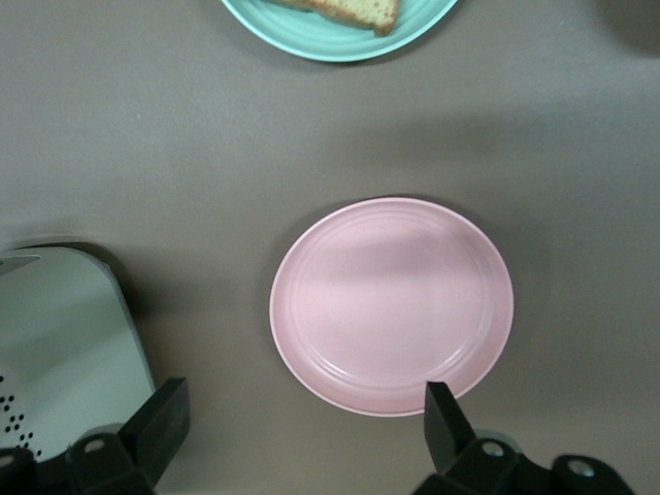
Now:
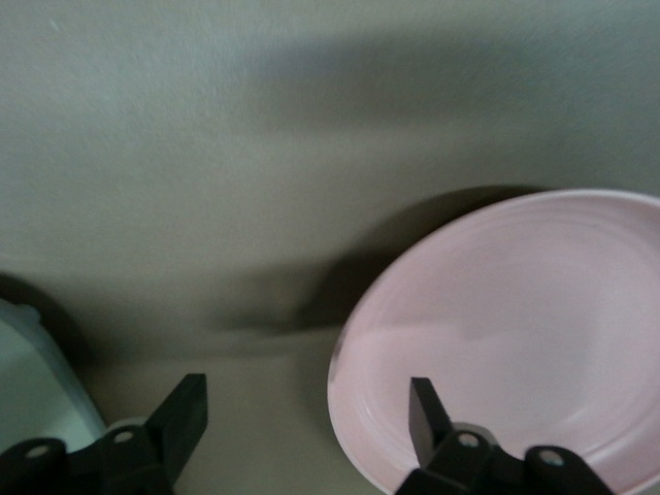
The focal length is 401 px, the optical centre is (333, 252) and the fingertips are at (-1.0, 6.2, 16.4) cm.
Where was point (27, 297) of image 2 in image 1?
[104, 256]
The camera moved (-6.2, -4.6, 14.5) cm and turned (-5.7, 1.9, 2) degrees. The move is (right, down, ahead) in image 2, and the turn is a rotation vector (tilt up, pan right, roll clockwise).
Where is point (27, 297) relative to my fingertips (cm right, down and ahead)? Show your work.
Match in image 1: (104, 256)
Lens distortion: small
Corrected for the turn = (104, 256) rotated by (5.7, -1.9, -2) degrees = (85, 224)
Shift in y = 224 - 297 = -73 px
Pixels from centre = 224 - 252 = -28 px
Depth = (focal length × move down - pixels from centre × move ahead) / shift = (401 × (-4.6) - (-28) × 14.5) / (-73) = (-1844.6 - (-406)) / (-73) = -1438.6 / (-73) = 19.7 cm
Right of the camera ≈ -15.2 cm
Down from the camera ≈ 2.3 cm
Offset = (right, down, depth) - fingertips = (-15.2, 2.3, 19.7) - (-1.0, 6.2, 16.4) = (-14.2, -3.9, 3.3) cm
Would the fingertips close on that exact spot? no
